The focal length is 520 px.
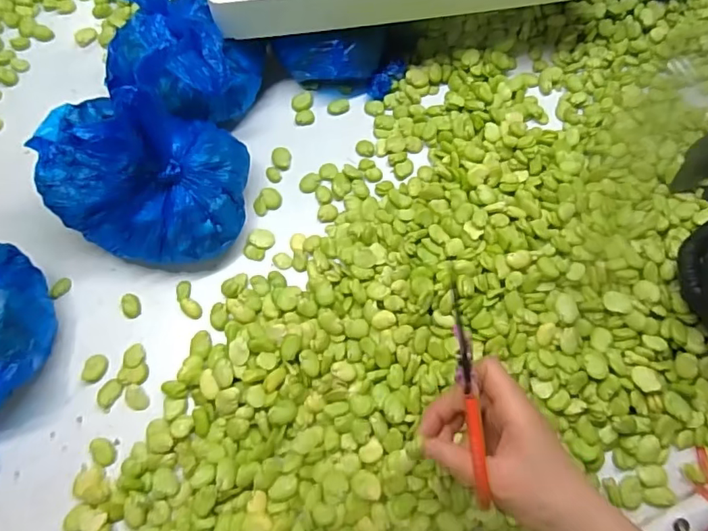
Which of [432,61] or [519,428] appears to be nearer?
[519,428]

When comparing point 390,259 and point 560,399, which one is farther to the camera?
point 390,259

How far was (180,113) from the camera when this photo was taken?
53.1cm

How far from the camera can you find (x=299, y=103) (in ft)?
1.983

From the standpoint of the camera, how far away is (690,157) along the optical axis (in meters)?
0.540

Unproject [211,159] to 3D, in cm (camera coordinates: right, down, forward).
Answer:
(-13.6, -10.6, 50.3)

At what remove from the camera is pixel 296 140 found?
0.594 meters

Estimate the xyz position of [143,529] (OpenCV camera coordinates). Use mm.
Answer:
(-175, 216, 483)

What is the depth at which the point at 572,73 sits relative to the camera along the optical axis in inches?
24.37

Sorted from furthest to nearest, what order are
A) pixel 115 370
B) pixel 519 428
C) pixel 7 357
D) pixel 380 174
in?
pixel 380 174
pixel 115 370
pixel 7 357
pixel 519 428

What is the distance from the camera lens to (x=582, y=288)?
0.532 m

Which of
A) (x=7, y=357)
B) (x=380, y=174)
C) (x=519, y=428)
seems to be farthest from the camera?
(x=380, y=174)

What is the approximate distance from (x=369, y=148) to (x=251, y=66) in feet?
0.525

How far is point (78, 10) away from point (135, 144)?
33.6cm

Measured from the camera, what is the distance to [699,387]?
506 millimetres

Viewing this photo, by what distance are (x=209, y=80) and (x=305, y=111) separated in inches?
4.90

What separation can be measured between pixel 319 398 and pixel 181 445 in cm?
12.6

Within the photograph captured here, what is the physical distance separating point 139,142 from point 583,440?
47.2cm

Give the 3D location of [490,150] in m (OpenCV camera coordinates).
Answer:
(0.156, -0.132, 0.573)

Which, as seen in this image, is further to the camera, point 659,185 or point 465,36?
point 465,36

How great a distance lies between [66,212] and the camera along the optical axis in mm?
500

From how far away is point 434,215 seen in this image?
55.6 cm

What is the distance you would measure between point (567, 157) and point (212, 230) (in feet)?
1.271
